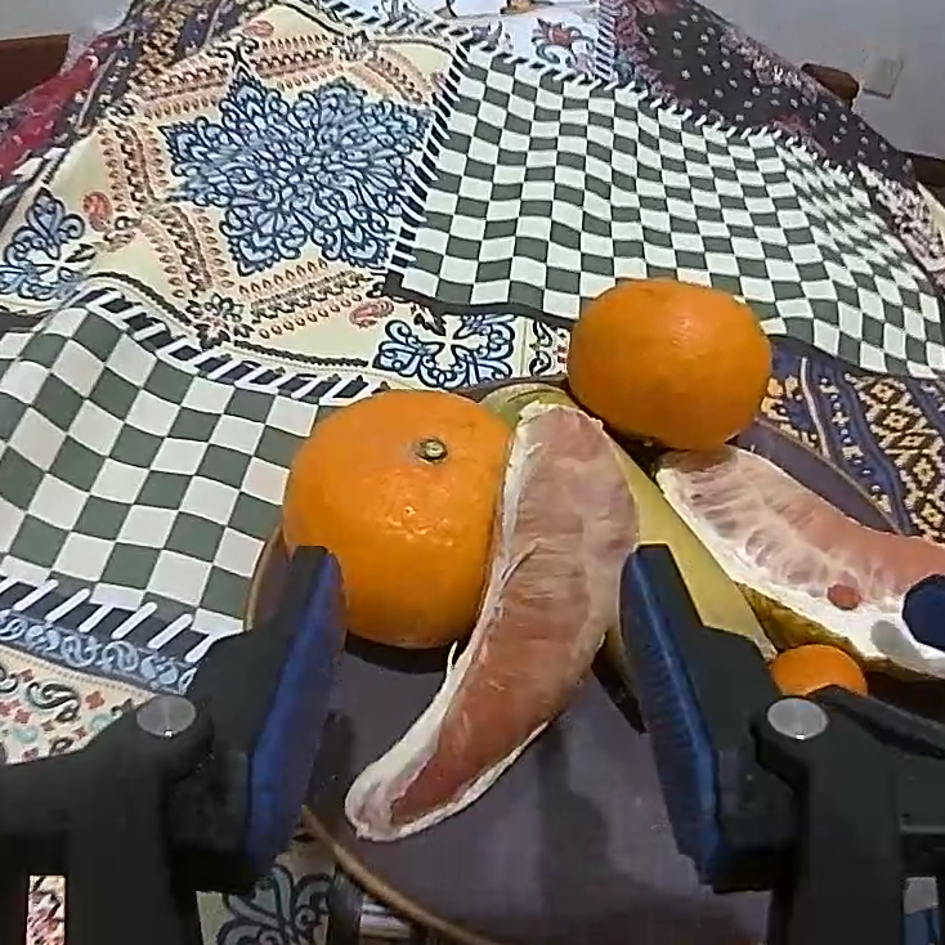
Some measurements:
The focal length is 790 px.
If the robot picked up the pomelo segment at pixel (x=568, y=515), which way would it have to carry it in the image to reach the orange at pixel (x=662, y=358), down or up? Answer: Up.
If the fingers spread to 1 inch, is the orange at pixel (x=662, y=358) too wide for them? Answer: Yes.
